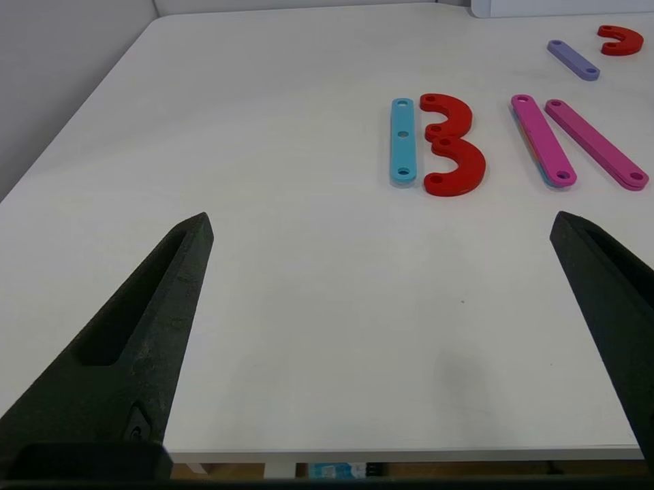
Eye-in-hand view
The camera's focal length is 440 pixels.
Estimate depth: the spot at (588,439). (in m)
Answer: around 0.199m
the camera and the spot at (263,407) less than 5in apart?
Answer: nope
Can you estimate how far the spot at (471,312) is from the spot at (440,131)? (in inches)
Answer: around 6.9in
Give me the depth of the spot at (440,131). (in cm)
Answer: around 36.3cm
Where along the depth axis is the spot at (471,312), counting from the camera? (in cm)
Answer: around 25.1cm
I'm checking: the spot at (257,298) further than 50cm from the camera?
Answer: nope
